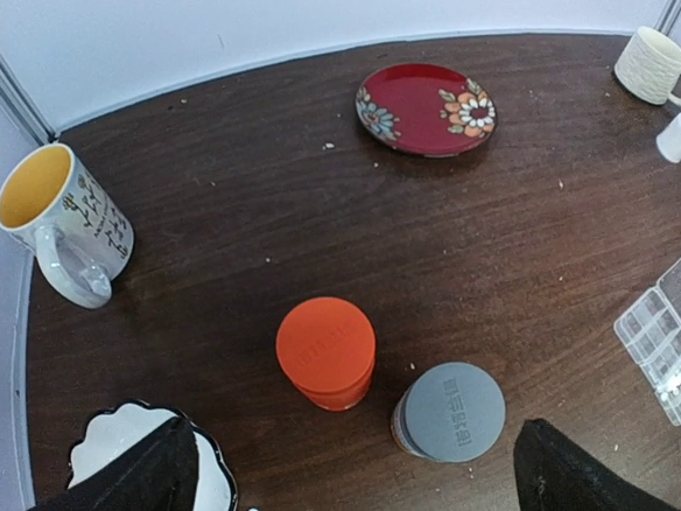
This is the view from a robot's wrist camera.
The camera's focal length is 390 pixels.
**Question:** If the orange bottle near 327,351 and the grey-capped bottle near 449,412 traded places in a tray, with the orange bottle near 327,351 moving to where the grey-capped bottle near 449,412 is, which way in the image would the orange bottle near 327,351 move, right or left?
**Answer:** Right

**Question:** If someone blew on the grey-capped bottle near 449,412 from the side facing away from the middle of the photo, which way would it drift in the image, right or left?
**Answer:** Left

